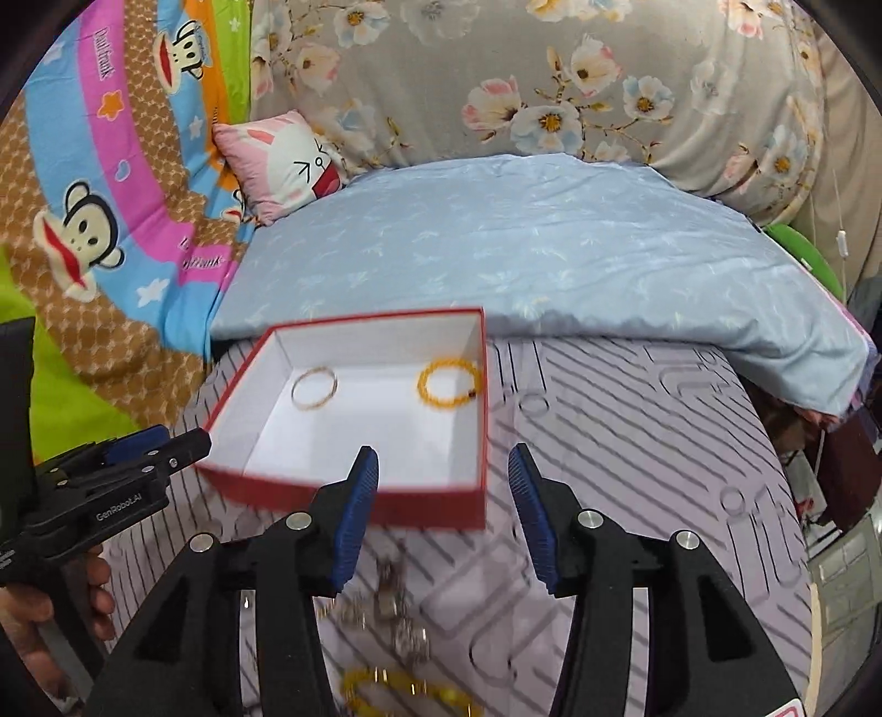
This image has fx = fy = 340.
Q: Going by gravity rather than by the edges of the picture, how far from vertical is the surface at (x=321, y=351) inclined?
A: Approximately 5°
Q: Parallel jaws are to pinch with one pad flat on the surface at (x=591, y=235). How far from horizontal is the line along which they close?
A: Approximately 89°
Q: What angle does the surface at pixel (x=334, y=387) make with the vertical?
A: Approximately 89°
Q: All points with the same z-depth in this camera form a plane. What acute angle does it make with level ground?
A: Approximately 49°
